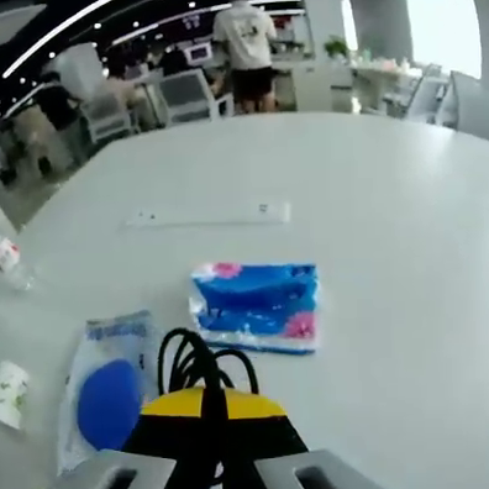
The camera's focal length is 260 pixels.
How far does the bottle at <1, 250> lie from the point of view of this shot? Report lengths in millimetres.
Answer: It's 349 millimetres away.
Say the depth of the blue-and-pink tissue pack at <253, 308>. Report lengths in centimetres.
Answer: I'd say 26.6 centimetres.
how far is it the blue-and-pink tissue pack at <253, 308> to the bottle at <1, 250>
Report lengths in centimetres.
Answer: approx 42.9 centimetres
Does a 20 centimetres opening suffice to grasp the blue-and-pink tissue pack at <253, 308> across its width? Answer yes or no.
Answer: Yes.
